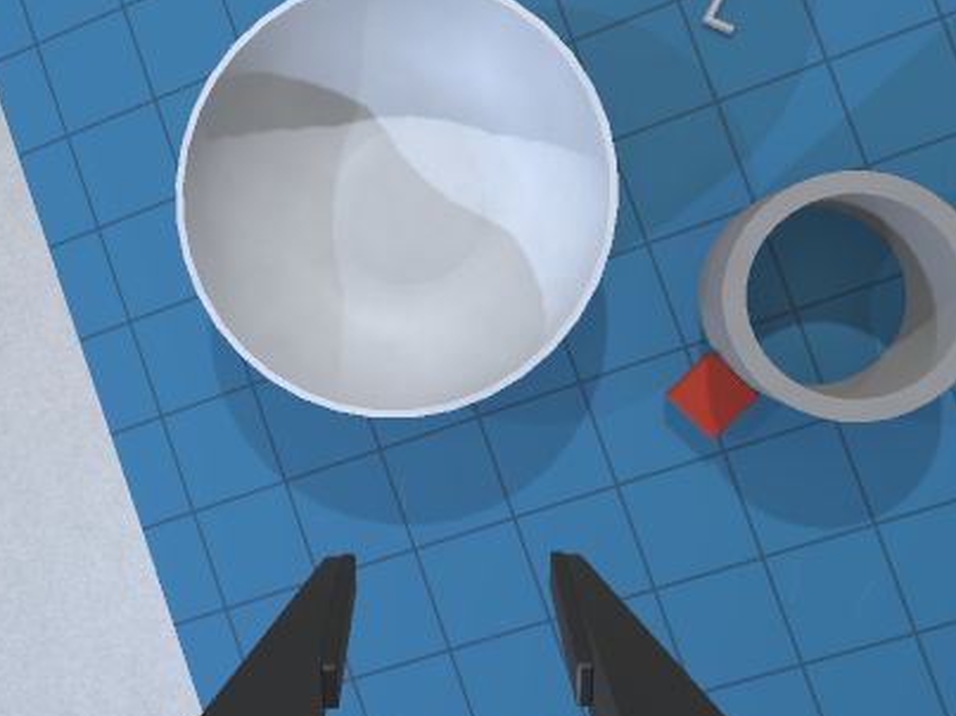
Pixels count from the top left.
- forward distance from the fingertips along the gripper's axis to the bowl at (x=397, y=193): 239 mm
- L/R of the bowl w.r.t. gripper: left
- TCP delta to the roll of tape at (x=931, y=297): right 192 mm; up 2 mm; forward 183 mm
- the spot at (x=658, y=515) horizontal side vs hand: right
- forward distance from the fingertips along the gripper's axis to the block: 191 mm
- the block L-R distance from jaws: right 113 mm
